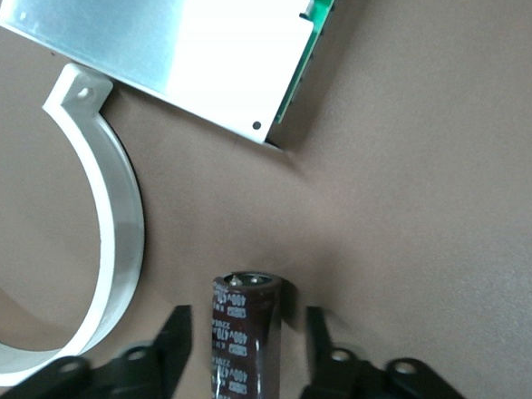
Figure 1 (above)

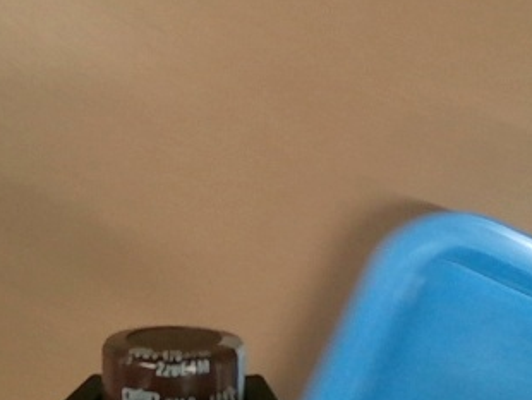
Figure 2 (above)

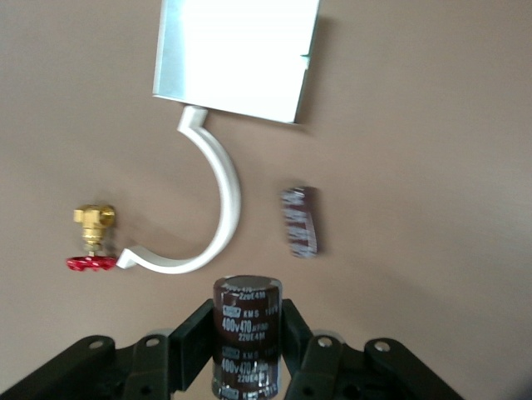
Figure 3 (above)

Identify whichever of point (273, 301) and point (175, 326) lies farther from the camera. Point (175, 326).
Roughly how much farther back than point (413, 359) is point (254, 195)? ~0.220 m.
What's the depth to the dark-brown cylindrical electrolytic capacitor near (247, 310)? ~0.128 m.
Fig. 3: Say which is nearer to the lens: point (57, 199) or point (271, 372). Point (271, 372).
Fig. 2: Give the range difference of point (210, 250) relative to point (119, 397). ~0.186 m.
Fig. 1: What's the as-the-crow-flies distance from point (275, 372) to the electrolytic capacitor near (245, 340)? ~0.024 m.
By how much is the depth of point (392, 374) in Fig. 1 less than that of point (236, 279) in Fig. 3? 0.044 m.
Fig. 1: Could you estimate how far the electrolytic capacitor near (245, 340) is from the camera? ~0.141 m.
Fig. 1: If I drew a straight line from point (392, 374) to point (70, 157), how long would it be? ~0.182 m.
